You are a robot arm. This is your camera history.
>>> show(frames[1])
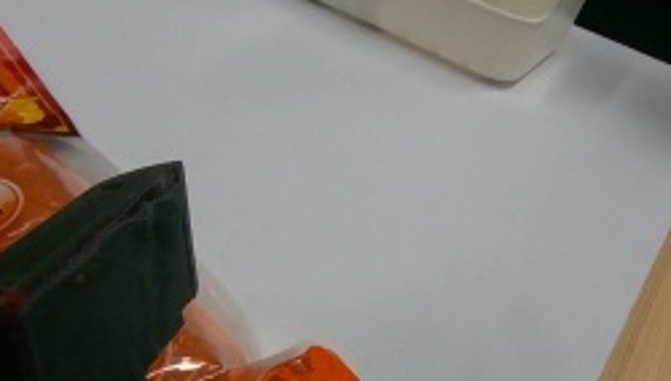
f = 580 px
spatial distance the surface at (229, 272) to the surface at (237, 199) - 4.2 centimetres
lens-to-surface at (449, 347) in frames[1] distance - 20.9 centimetres
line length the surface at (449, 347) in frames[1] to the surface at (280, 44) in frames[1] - 23.7 centimetres
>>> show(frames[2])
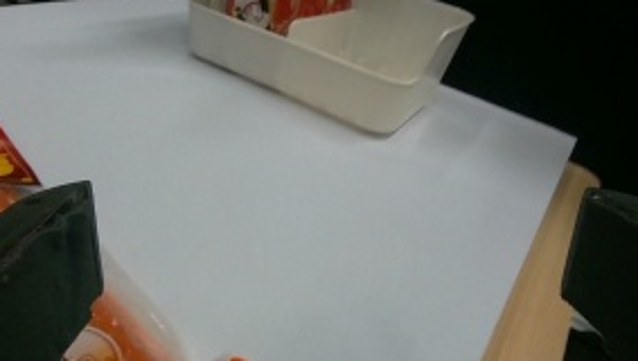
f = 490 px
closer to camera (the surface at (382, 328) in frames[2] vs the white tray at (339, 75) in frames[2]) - the surface at (382, 328) in frames[2]
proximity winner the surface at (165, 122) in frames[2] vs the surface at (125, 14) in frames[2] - the surface at (165, 122) in frames[2]
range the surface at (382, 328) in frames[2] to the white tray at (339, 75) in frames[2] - 21.5 centimetres
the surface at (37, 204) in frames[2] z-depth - 7.7 centimetres
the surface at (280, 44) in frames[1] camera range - 37.7 centimetres
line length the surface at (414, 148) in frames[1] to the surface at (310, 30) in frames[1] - 14.1 centimetres
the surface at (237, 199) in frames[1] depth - 25.4 centimetres
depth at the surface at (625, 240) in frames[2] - 8.0 centimetres
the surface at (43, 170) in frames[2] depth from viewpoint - 26.5 centimetres
